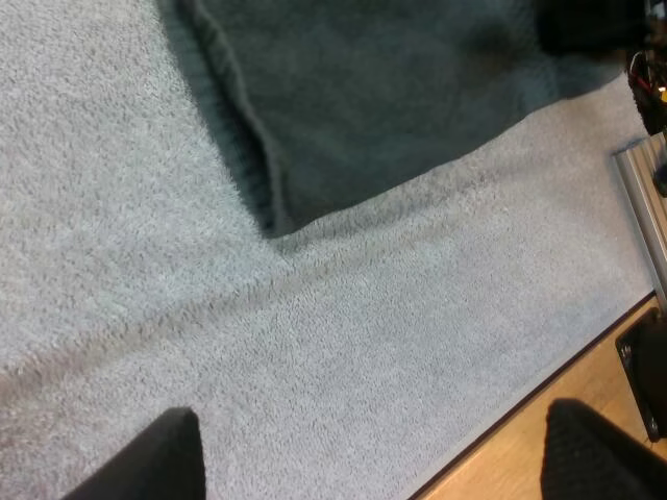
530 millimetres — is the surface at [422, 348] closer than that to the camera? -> yep
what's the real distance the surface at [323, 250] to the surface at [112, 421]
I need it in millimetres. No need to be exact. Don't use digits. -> one hundred forty millimetres
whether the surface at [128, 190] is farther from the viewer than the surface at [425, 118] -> nope
